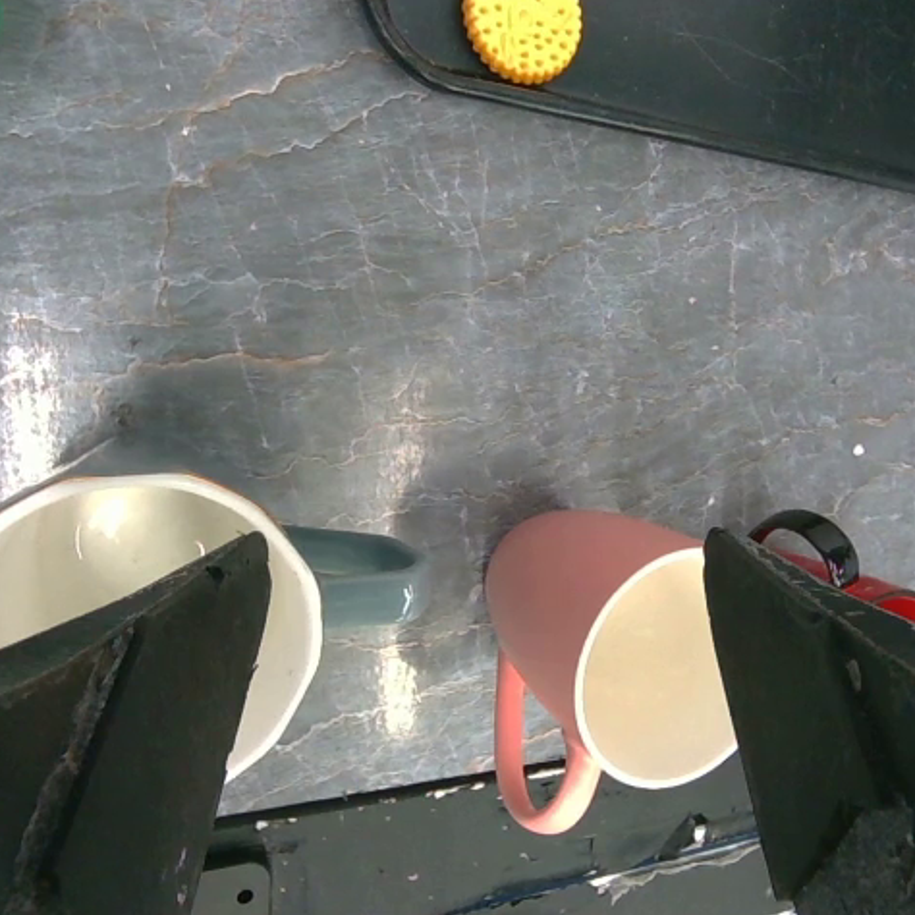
- Poking the whitish mug at pixel column 80, row 572 so it drifts toward the pink mug at pixel column 637, row 649: right or left side, as the camera sees it?
(1) left
(2) right
- (1)
- If the gripper moved sideways into the pink mug at pixel column 637, row 649, which side of the gripper, left or right, would trail behind the contact, as the camera sees it?
(1) left
(2) right
- (1)
- Between the whitish mug at pixel column 80, row 572 and the image centre, which has the larger pixel x-coordinate, the centre or the object?
(1) the object
(2) the centre
- (2)
